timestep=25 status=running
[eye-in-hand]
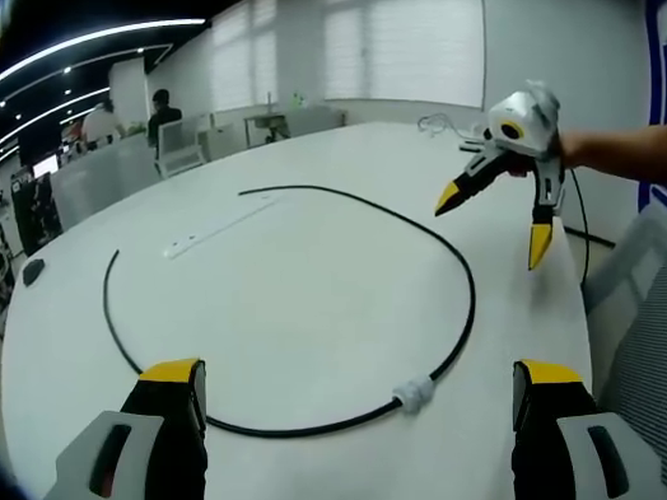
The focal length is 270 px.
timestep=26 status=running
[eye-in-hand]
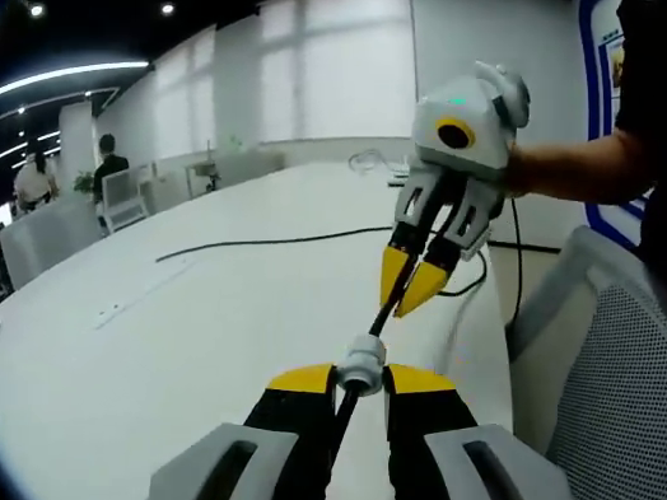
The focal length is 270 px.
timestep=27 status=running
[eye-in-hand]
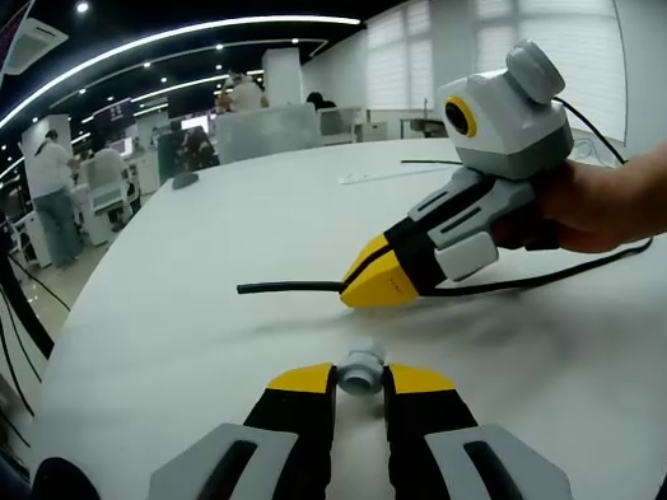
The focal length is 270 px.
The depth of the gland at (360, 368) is 115 millimetres.
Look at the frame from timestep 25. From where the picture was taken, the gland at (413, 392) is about 177 millimetres away.
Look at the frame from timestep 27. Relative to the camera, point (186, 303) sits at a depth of 213 millimetres.
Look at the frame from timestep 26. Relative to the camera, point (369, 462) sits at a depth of 166 millimetres.
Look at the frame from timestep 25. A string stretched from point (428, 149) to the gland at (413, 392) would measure 1002 millimetres.
